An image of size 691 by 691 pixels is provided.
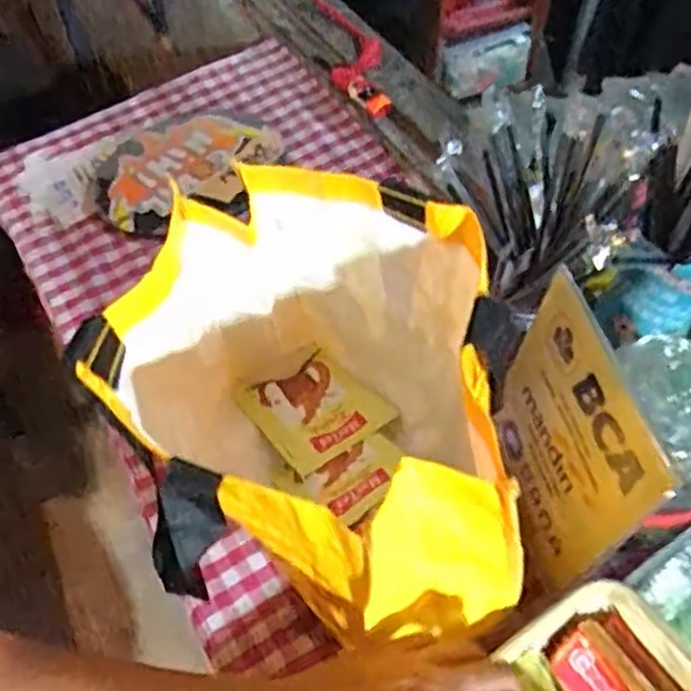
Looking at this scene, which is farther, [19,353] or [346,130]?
[19,353]

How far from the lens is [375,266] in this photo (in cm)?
49.4

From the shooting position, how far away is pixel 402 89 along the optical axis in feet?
2.76

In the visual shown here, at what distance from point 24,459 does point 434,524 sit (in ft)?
4.58

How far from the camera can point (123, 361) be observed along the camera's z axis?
42.6 cm

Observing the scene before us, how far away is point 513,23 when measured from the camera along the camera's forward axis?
222.3cm

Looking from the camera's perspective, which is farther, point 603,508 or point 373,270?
point 373,270

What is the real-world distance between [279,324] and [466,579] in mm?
282

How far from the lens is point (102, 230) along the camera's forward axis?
756 mm

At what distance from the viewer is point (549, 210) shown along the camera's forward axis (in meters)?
0.57

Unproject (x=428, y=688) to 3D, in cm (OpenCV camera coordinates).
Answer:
(3.7, 15.4, 33.1)

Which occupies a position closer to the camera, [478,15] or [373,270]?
[373,270]

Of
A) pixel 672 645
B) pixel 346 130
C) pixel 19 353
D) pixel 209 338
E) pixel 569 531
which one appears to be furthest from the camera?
pixel 19 353

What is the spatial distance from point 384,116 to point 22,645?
651 millimetres

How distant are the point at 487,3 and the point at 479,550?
7.191 feet

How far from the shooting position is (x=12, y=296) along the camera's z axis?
1.47m

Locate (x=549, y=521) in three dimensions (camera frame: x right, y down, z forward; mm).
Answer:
(143, 123, 517)

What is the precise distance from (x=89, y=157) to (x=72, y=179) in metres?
0.04

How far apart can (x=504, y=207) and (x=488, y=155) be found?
4.8cm

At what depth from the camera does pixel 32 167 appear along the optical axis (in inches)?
32.17

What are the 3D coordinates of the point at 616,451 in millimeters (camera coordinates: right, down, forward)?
(155, 60, 422)

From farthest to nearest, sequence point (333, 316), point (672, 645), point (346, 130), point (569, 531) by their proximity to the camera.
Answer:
point (346, 130) → point (333, 316) → point (569, 531) → point (672, 645)

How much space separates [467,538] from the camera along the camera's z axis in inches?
14.99
